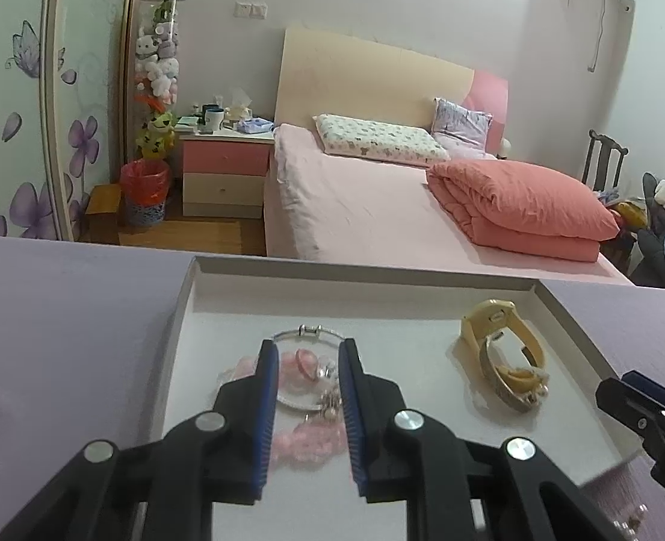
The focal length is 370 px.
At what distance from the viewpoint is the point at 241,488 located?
0.205ft

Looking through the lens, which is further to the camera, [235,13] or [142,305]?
[235,13]

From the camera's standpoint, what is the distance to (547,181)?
3.967ft

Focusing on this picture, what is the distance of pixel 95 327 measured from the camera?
0.223 metres

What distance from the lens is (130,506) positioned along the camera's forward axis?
0.057m

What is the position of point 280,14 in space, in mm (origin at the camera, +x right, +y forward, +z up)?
(-264, 1653, 1391)

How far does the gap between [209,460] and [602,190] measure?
2.949 metres

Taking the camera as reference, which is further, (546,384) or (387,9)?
(387,9)

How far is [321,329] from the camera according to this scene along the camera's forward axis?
262 millimetres

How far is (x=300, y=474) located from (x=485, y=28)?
256.4 cm

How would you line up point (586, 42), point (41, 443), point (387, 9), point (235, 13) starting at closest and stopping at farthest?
1. point (41, 443)
2. point (235, 13)
3. point (387, 9)
4. point (586, 42)

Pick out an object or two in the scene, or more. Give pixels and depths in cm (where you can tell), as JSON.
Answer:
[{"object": "bed", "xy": [370, 211], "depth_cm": 122.4}, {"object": "shallow white tray", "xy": [184, 307], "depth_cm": 22.9}, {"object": "lilac-covered table", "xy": [8, 338], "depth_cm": 18.7}, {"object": "yellow watch", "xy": [502, 343]}, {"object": "pink bead bracelet", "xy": [306, 438]}, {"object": "thin silver bangle", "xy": [310, 332]}]

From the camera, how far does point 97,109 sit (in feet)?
4.561

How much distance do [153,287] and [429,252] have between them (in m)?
0.916

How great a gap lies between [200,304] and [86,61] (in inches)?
62.66

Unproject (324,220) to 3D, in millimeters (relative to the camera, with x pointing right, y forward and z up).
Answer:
(-23, 1124, 153)

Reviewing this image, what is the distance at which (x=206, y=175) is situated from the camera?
175.1 cm

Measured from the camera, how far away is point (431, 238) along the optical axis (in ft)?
3.775
